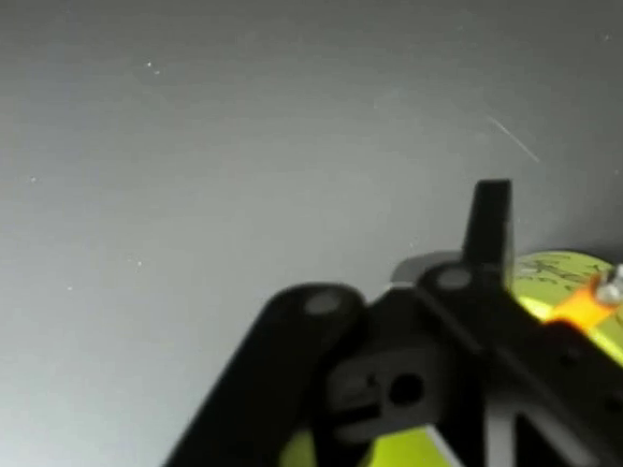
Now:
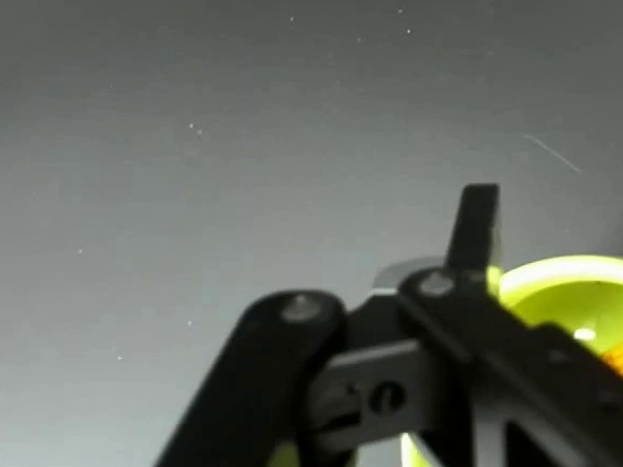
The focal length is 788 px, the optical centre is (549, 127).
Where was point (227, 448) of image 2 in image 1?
on the gripper
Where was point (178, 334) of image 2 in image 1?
[130, 278]
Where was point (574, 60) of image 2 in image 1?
[546, 44]
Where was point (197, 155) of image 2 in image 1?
[154, 99]
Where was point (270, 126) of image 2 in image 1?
[230, 78]
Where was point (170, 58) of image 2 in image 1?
out of view
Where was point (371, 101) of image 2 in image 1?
[334, 63]
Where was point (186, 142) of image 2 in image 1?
[143, 85]
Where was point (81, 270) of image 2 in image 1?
[34, 203]
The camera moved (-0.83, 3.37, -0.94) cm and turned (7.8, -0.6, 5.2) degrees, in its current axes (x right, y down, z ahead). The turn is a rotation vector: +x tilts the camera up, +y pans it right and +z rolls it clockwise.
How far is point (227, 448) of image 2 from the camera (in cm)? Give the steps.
In image 1: it moves with the camera, so can't triangulate
Depth ≈ 8.5 cm
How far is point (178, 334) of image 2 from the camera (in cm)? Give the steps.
In image 1: (130, 278)
Lens distortion: small
Without the rotation = (130, 278) rotated by (-7.8, 0.6, -5.2) degrees = (145, 431)
Disparity in y = 431 - 334 = 97 px
Pixels from centre = 431 - 127 = 304 px
Depth = (focal length * move down - pixels from centre * move ahead) / disparity = (788 * 3.37 - 304 * (-0.94)) / 97 = (2655.56 - (-285.76)) / 97 = 2941.32 / 97 = 30.3 cm
